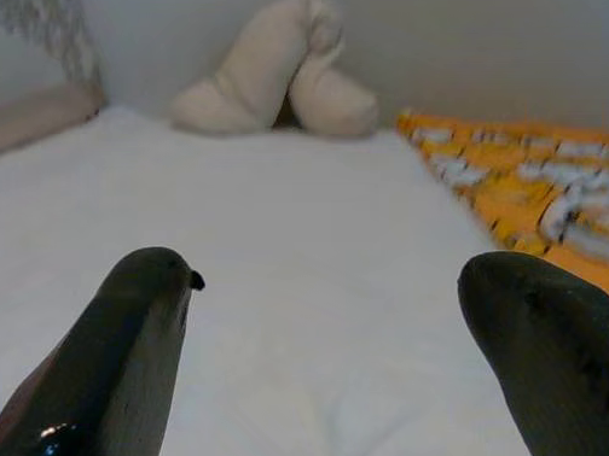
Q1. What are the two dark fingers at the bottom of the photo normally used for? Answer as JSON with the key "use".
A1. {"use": "gripping objects"}

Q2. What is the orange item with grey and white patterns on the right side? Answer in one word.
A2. Fabric

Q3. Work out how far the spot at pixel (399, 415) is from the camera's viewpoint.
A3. about 34 cm

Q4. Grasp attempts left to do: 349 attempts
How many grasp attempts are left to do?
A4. 349 attempts

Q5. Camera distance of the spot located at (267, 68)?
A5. about 103 cm

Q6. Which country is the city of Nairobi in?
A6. Kenya

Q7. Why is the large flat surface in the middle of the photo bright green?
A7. The large flat surface isn't green; it is white.

